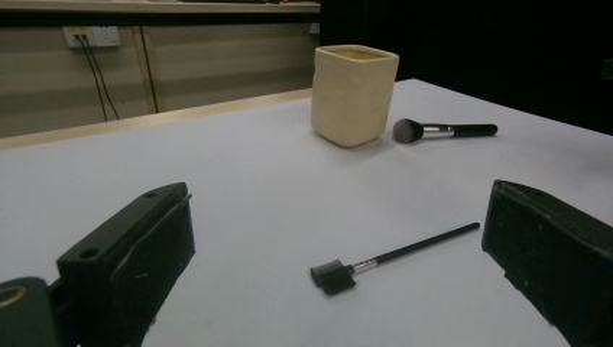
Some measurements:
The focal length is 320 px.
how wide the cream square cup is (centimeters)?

I'd put it at 9.6 centimetres.

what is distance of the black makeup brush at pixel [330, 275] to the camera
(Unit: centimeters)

Somewhere near 21.6 centimetres.

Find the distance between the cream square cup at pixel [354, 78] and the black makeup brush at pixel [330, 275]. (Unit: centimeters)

Looks like 21.8 centimetres.

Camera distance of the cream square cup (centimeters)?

The cream square cup sits about 34.3 centimetres away.

